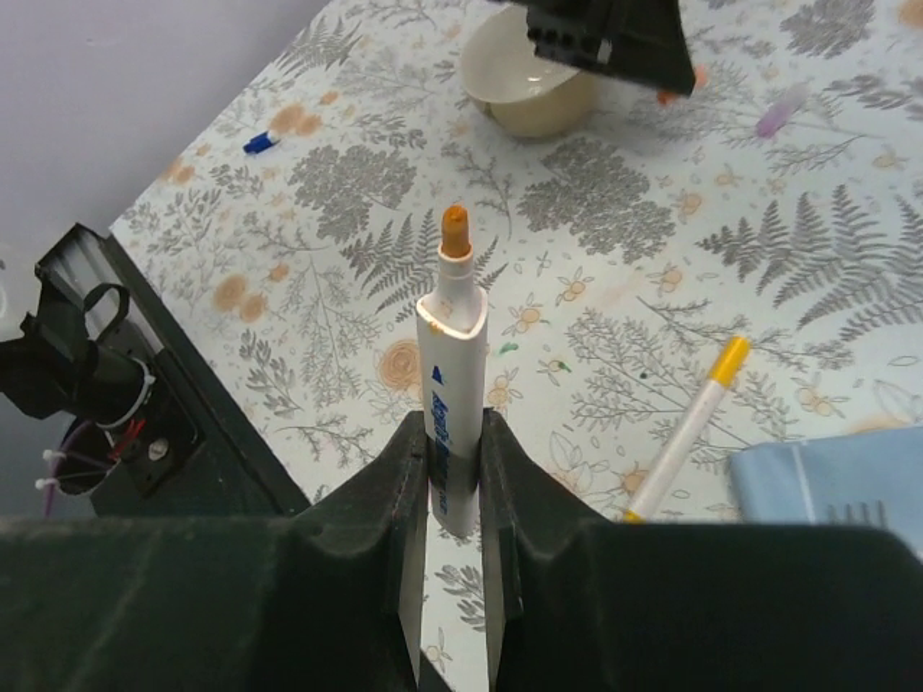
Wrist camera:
How far the fingers are from the blue napkin at column 786, row 482?
(A) 8.3 in (B) 3.8 in
A
How far the fingers are from the white bowl at column 537, row 97?
(A) 24.4 in (B) 48.7 in (C) 12.2 in
C
How far the fingers are from the pen at column 726, row 368?
(A) 17.4 in (B) 12.4 in (C) 8.8 in (D) 6.2 in
C
